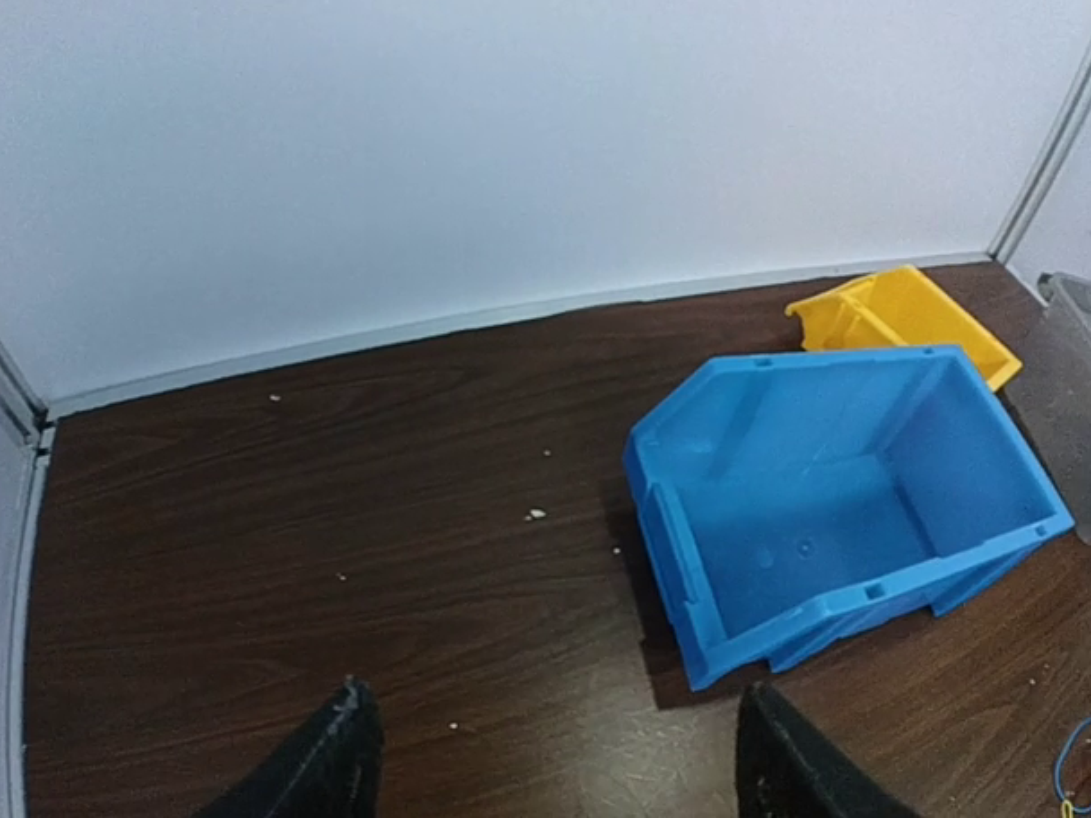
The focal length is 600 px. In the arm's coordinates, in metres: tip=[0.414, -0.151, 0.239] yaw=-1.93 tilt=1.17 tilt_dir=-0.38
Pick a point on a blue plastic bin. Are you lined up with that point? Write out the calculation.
Blue plastic bin: pixel (833, 494)
Going straight down, the gripper lands at: (523, 811)
Gap right in the picture ≈ 0.213 m
Gap up in the picture ≈ 0.203 m
Picture right, in the arm's axes = (cos(yaw), sin(yaw)) = (cos(-1.93), sin(-1.93)) = (-0.352, -0.936)
Picture up, in the arm's axes = (-sin(yaw), cos(yaw)) = (0.936, -0.352)
Move = gap right · picture right + gap up · picture up = 0.213 · (-0.352, -0.936) + 0.203 · (0.936, -0.352) = (0.115, -0.271) m
Target = tip + move = (0.414, -0.151) + (0.115, -0.271) = (0.529, -0.422) m
Distance to move = √(0.115² + (-0.271)²) = 0.294 m
Lined up (within 0.02 m)? 0.294 ≥ 0.02, so no
